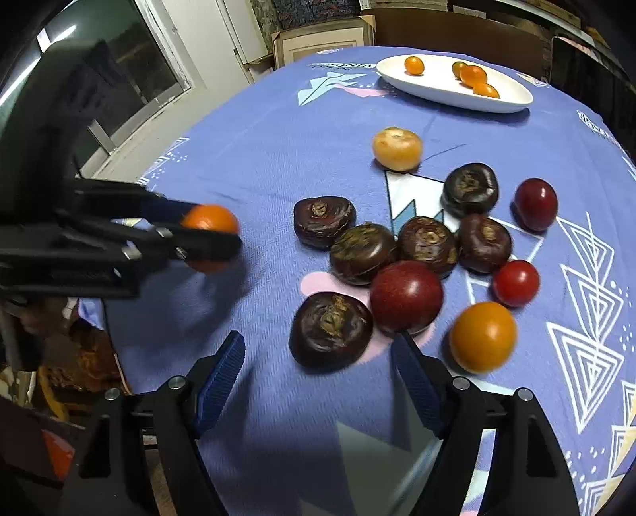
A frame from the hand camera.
**Is the surface at [261, 67] nearer to the point the photo was taken from than the surface at [293, 414]? Write 1 for yes and 0 for no.**
0

**what depth is the surface at [474, 157] at
Roughly is fine.**
181 mm

**In this image, which is closer: the surface at [251, 110] or the surface at [234, 422]?**
the surface at [234, 422]

